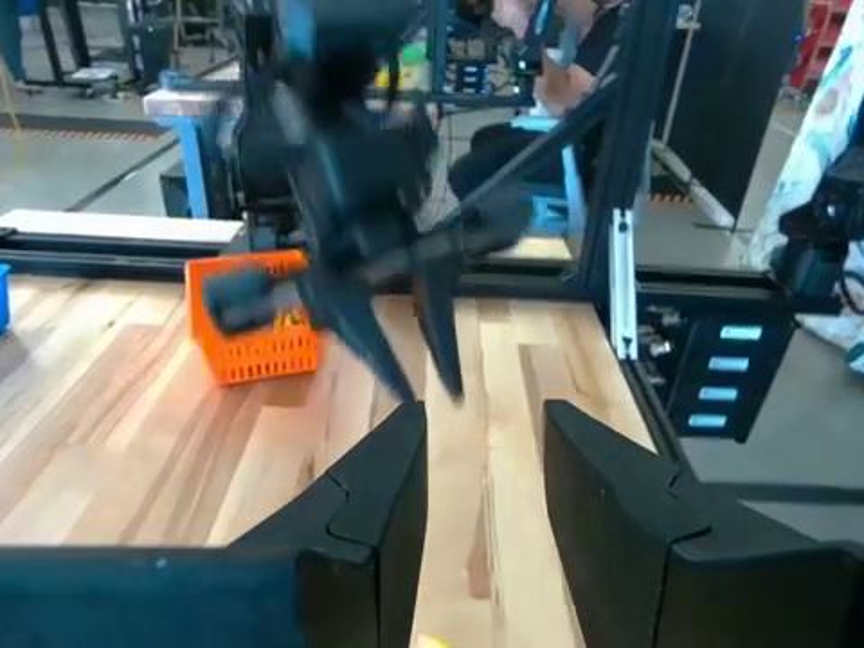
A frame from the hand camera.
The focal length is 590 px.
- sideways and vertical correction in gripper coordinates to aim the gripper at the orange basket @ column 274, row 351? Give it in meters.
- Shift 0.148 m to the left and 0.132 m down.
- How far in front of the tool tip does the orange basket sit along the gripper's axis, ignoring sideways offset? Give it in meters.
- Roughly 0.361 m ahead of the tips.
